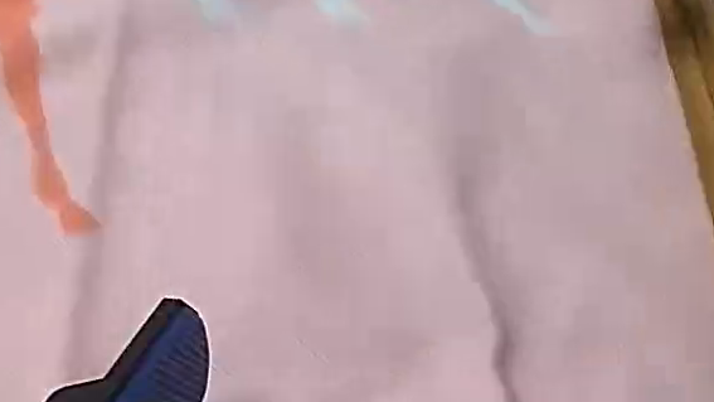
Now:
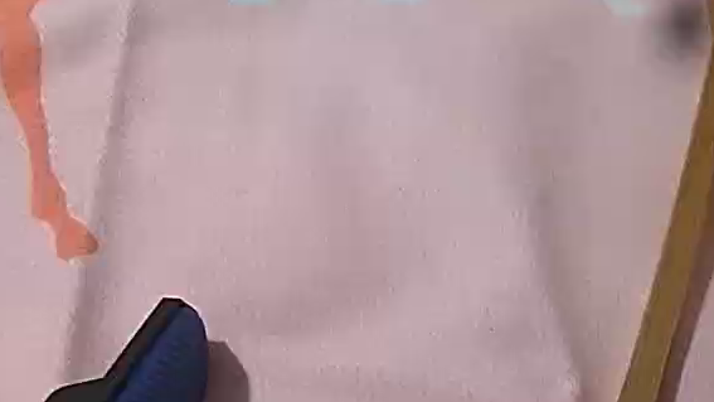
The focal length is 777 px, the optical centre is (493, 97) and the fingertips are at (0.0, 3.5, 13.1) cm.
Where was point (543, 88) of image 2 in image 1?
[478, 103]
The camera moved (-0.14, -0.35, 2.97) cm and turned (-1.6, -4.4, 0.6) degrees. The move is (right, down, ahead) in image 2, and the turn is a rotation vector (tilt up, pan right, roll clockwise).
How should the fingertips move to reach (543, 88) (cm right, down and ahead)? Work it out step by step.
In image 1: (478, 103)
Lens distortion: small
With the camera's turn undone = (478, 103) rotated by (1.6, 4.4, -0.6) degrees = (538, 81)
Disparity in y = 81 - 88 = -7 px, too small to triangulate
Depth ≈ 15.9 cm
Right of the camera = (x - centre x) × depth / focal length = (543 - 493) × 15.9 / 777 = 1.0 cm
Down from the camera = (y - centre y) × depth / focal length = (88 - 97) × 15.9 / 777 = -0.2 cm
Offset = (right, down, depth) - fingertips = (1.0, -0.2, 15.9) - (0.0, 3.5, 13.1) = (1.0, -3.7, 2.8) cm
Between the fingers? no
